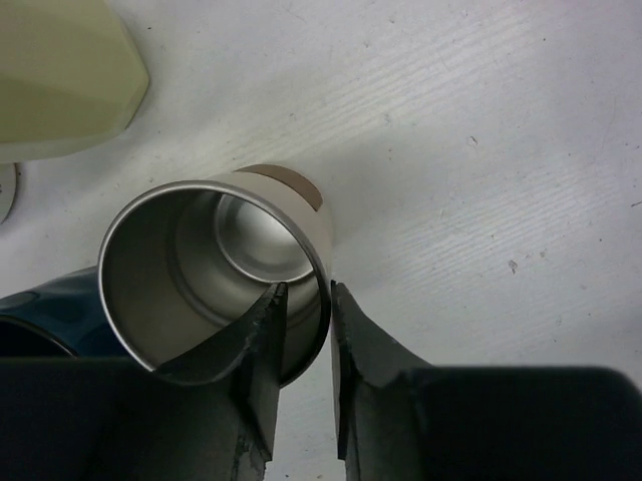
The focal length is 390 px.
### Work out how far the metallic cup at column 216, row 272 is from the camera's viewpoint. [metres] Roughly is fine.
About 0.18 metres.

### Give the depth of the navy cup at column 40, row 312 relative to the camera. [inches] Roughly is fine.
About 6 inches.

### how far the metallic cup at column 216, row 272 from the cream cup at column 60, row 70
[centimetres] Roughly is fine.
About 9 centimetres.

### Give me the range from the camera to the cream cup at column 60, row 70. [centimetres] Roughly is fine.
About 13 centimetres.

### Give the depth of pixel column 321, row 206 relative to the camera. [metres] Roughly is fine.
About 0.19 metres.

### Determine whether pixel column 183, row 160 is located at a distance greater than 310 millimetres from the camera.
No.

